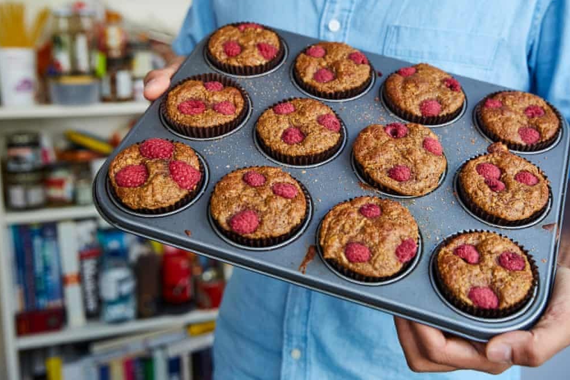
how wide the baked muffin at [485, 273] is?
A: 0.04 m B: 0.02 m C: 0.07 m

C

how wide the muffin tin cup at [471, 308] is?
A: 0.07 m B: 0.03 m

A

How long would a straight line from the metal muffin tin at [349, 186] to the muffin tin cup at [471, 308] be?
A: 0.13 m B: 0.28 m

A

